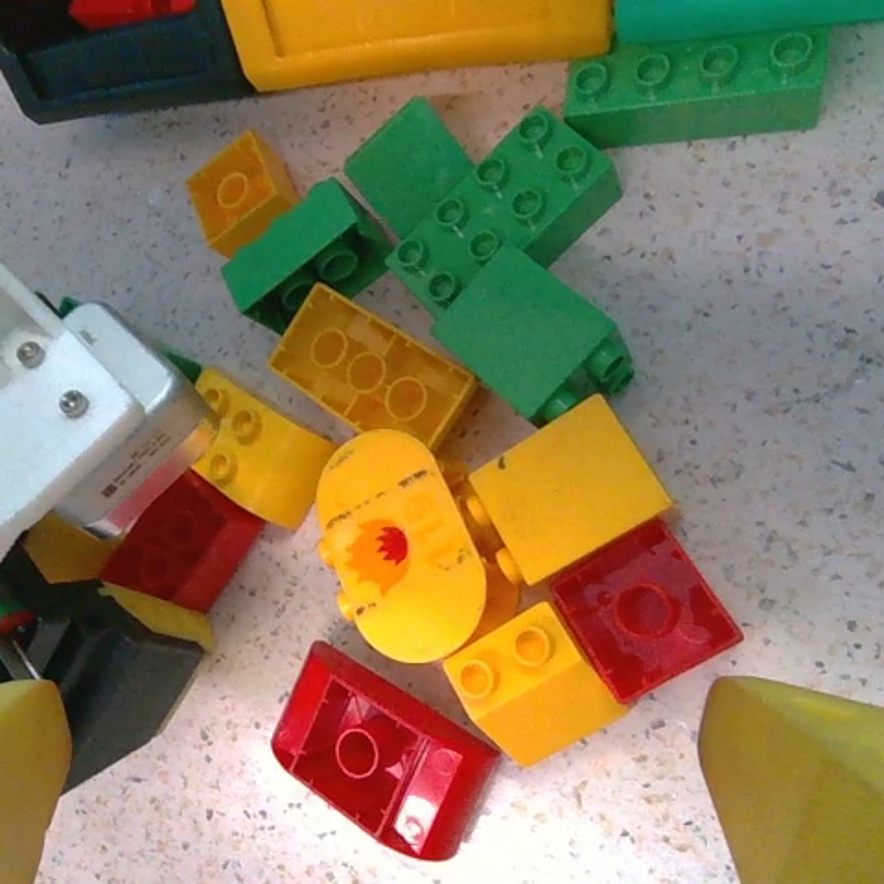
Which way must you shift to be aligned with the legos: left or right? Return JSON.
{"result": "right"}
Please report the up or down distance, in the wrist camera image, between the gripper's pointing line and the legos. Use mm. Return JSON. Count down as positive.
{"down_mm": -17}
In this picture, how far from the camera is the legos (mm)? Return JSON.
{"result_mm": 184}
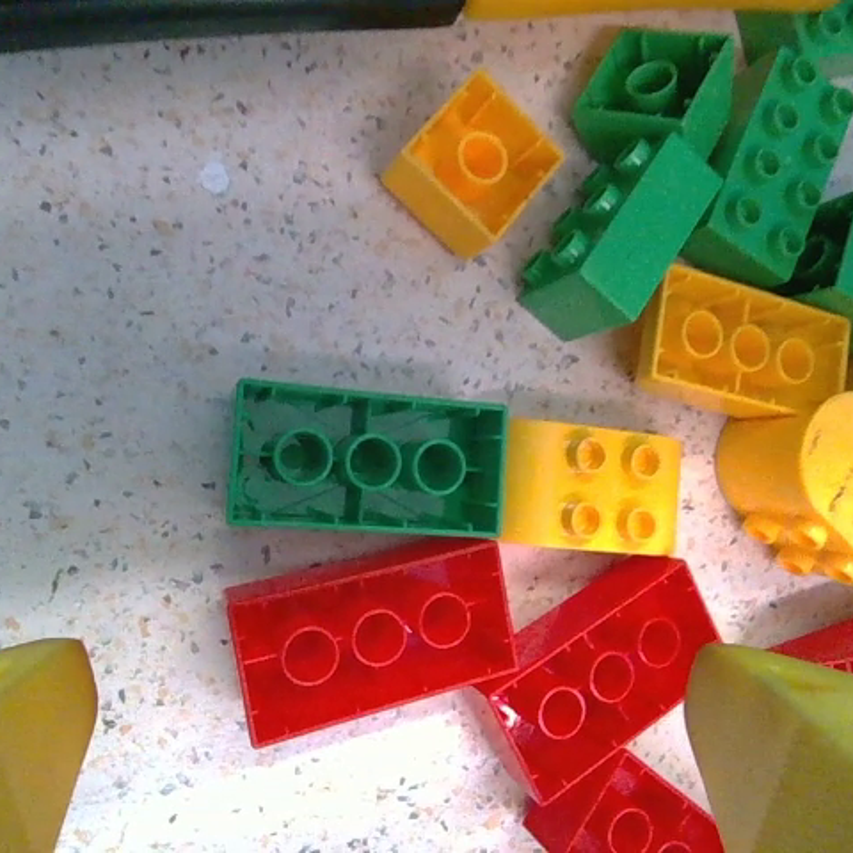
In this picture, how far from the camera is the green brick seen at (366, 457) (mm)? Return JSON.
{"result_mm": 164}
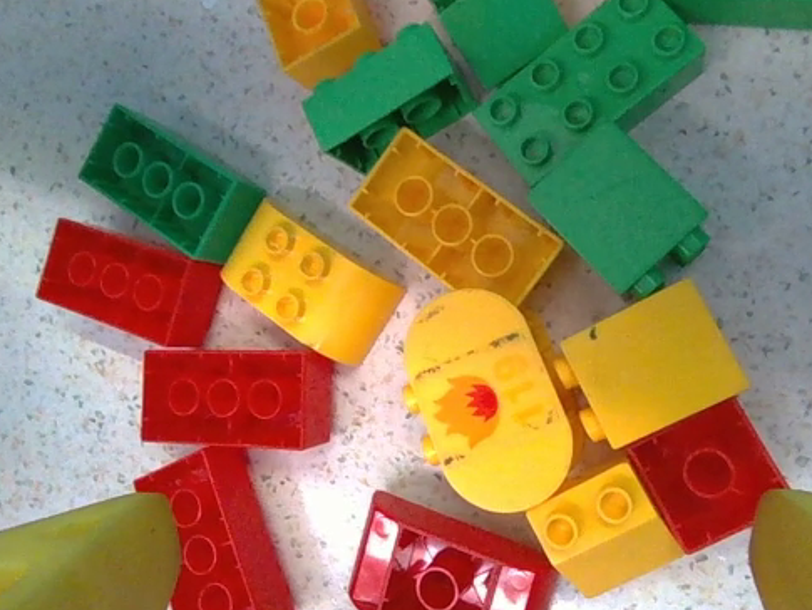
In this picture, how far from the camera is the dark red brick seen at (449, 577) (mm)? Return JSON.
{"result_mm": 191}
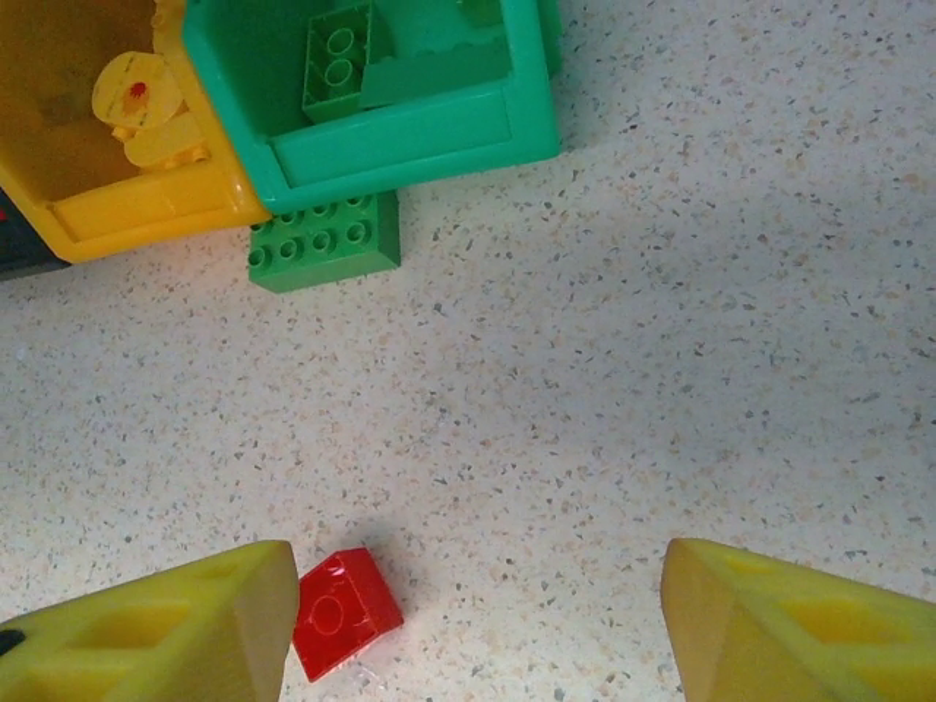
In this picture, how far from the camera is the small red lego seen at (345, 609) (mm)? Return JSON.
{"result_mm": 194}
